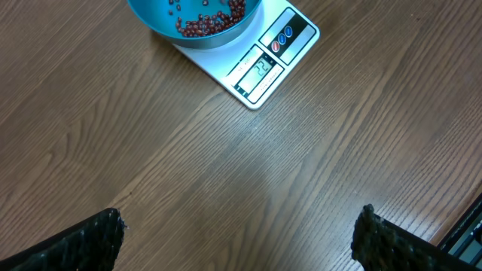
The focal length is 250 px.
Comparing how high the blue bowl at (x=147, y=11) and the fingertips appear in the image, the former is higher.
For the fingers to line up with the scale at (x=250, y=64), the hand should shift 12 mm right.
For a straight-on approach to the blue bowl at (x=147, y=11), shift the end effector 115 mm left and 78 mm up.
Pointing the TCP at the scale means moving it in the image up.
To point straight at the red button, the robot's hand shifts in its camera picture up.
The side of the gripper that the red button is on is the right.
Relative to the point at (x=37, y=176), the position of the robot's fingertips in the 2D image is lower.
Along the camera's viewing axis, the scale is 341 mm out.
